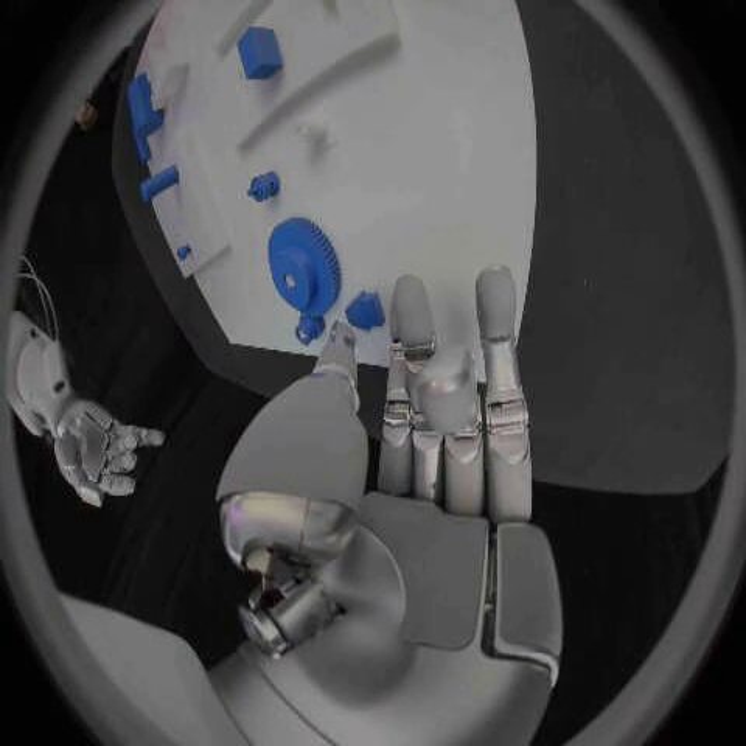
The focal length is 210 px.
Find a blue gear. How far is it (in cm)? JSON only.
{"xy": [303, 272], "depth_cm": 12.6}
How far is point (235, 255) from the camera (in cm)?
17.2
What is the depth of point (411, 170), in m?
0.084
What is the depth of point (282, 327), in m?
0.213
